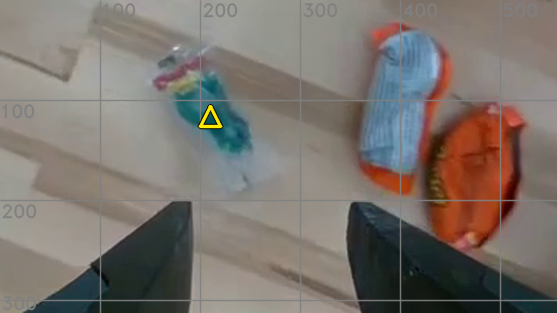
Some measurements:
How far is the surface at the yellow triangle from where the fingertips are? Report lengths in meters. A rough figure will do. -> approx. 0.14 m
